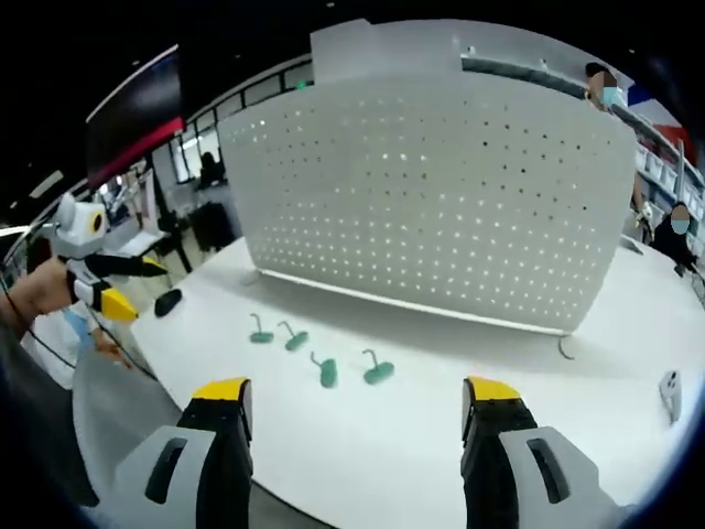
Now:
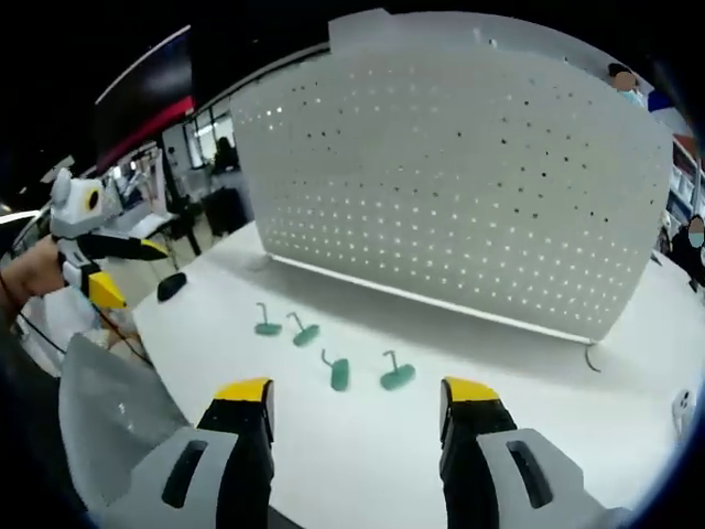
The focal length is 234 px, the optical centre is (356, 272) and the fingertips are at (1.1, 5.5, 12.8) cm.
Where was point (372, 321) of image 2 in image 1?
[357, 325]
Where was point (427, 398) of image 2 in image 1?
[407, 392]
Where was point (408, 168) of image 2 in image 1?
[388, 189]
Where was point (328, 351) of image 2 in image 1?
[316, 353]
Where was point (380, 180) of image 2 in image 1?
[360, 199]
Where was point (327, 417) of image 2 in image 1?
[318, 412]
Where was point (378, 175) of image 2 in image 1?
[358, 195]
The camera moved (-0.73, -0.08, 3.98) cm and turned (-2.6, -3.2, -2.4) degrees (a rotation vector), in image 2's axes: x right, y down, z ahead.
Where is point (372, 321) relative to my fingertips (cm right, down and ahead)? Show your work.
Match in image 1: (357, 325)
Lens distortion: small
With the camera's turn undone = (357, 325) rotated by (2.6, 3.2, 2.4) degrees = (368, 314)
Shift in y = 314 - 321 = -7 px, too small to triangulate
Depth ≈ 34.6 cm
Right of the camera = (x - centre x) * depth / focal length = (372 - 356) * 34.6 / 234 = 2.4 cm
Down from the camera = (y - centre y) * depth / focal length = (321 - 272) * 34.6 / 234 = 7.2 cm
Offset = (right, down, depth) - fingertips = (2.4, 7.2, 34.6) - (1.1, 5.5, 12.8) = (1.3, 1.7, 21.8) cm
Would closing now pinch that exact spot? no
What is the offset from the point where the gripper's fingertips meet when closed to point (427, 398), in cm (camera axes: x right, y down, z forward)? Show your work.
Match in image 1: (407, 392)
Lens distortion: too large to triangulate
Depth ≈ 23.7 cm
Right of the camera ≈ 8.4 cm
Down from the camera ≈ 14.8 cm
Offset = (right, down, depth) - fingertips = (8.4, 14.8, 23.7) - (1.1, 5.5, 12.8) = (7.3, 9.3, 10.9) cm
Would closing now pinch that exact spot? no
